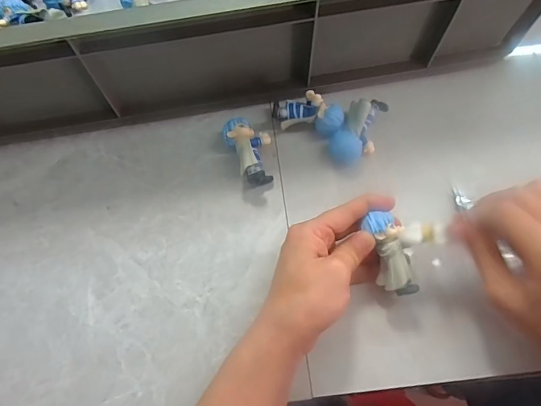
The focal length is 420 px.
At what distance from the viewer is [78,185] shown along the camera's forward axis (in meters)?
0.367

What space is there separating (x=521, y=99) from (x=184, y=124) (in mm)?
319

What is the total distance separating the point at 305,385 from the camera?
12.31 inches

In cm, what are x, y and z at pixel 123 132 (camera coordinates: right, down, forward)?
(-13.9, -6.6, 39.1)

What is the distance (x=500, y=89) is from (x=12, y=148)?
0.464m

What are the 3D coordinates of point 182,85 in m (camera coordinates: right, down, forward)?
(-0.081, -0.109, 0.382)

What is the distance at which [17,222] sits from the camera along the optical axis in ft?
1.180

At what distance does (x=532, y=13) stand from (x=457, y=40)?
0.062m

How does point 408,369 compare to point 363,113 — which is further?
point 363,113

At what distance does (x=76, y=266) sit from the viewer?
0.342m

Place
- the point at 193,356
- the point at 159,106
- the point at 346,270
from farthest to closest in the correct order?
the point at 159,106 → the point at 193,356 → the point at 346,270

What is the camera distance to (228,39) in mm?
360

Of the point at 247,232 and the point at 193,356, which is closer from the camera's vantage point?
the point at 193,356

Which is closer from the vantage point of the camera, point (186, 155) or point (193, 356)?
point (193, 356)

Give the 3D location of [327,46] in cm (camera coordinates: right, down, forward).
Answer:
(4.8, -13.2, 35.1)

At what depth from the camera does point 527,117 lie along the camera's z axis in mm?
395

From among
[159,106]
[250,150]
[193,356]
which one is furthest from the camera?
[159,106]

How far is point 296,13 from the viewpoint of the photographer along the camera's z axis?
0.308 meters

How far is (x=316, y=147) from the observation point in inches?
15.03

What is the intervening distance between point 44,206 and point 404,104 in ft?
1.118

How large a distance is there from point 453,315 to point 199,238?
207 millimetres

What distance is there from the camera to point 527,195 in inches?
11.00

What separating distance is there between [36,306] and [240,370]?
18.1cm
